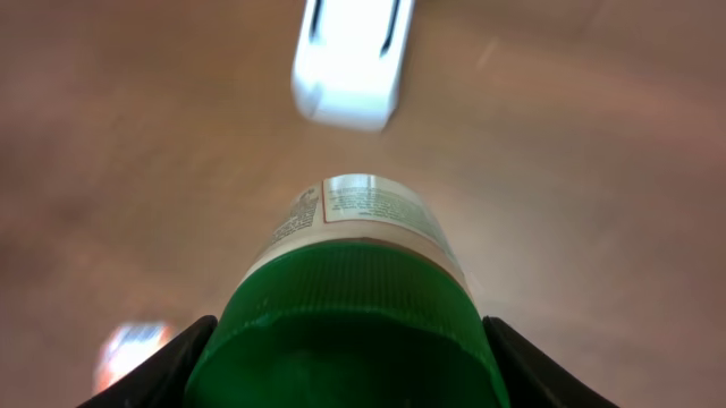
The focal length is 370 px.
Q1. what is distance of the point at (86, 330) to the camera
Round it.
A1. 32 cm

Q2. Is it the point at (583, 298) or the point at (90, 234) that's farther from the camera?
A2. The point at (90, 234)

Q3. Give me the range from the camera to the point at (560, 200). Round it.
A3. 33 cm

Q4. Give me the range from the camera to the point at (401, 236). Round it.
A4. 9 cm

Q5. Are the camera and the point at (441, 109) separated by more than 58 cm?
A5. No

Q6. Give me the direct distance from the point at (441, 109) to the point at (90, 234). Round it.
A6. 36 cm

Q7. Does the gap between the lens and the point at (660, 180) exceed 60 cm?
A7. No

